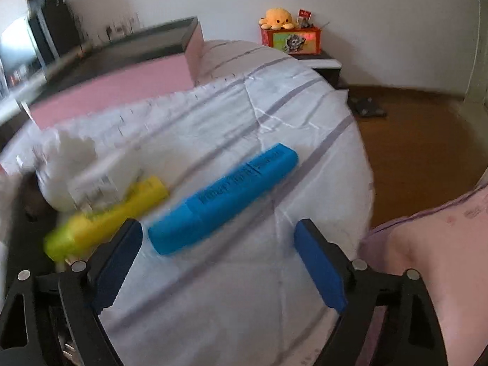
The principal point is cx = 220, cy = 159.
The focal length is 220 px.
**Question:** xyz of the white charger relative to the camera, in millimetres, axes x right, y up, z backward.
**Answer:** [-67, -11, -119]

